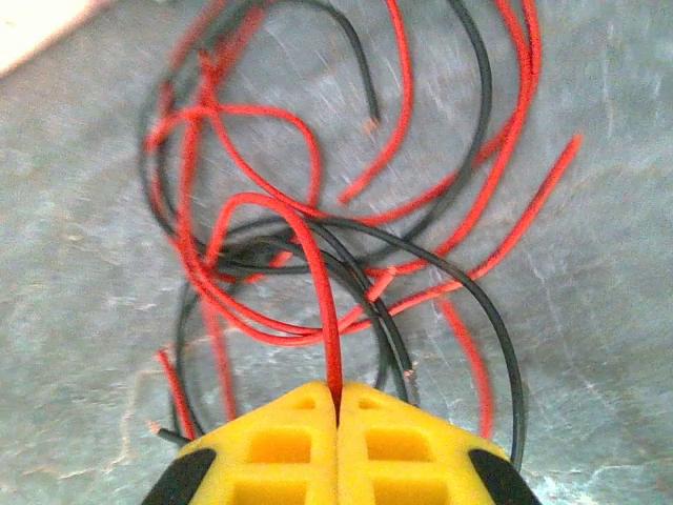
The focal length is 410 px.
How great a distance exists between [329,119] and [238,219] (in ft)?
0.193

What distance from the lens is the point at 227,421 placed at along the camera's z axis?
0.178m

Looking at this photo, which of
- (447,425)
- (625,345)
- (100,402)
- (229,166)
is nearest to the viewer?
(447,425)

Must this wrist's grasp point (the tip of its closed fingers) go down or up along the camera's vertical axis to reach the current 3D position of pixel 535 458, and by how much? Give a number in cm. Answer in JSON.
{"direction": "down", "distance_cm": 2.9}

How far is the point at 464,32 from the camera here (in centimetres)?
14.3

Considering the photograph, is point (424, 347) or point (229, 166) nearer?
point (424, 347)

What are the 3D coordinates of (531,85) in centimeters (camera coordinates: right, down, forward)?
(6.0, -5.2, 12.9)

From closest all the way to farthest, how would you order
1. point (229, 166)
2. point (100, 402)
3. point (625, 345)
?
1. point (625, 345)
2. point (229, 166)
3. point (100, 402)

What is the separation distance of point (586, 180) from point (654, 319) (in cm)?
4.4

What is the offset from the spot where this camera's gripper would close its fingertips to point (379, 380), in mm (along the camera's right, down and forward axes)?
(13, 11, 51)

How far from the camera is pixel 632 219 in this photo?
11.8 centimetres

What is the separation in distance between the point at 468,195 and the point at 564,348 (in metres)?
0.056

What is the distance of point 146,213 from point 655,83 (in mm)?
211

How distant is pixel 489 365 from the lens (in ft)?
0.437

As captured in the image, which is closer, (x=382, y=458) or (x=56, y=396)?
(x=382, y=458)

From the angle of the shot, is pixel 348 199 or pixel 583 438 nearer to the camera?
pixel 583 438

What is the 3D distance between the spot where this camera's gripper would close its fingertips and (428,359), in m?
0.057

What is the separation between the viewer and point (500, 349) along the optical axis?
13.2 centimetres

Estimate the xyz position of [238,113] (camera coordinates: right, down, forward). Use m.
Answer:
(-0.045, -0.059, 0.178)

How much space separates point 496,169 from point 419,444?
9.1cm

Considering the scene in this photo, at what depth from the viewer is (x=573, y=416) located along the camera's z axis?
12.2 centimetres

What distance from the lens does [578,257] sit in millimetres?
124

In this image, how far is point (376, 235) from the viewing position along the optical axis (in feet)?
0.482

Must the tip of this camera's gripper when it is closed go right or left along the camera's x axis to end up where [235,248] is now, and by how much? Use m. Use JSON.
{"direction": "left", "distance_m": 0.046}

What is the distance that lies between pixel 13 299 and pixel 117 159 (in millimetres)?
122

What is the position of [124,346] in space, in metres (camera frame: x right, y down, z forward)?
(-0.111, 0.050, 0.209)

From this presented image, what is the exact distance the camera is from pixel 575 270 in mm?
124
